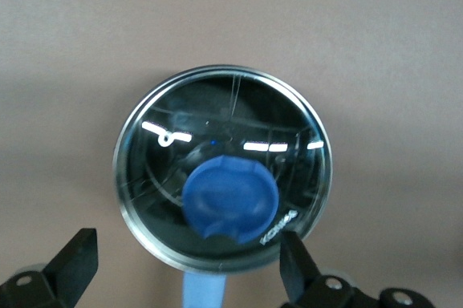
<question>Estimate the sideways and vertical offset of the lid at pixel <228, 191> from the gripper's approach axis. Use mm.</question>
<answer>22 mm to the right, 22 mm up.</answer>
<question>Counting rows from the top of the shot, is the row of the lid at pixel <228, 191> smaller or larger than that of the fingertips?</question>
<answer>Smaller.</answer>
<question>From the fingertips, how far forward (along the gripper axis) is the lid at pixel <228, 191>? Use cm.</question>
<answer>3.0 cm.</answer>
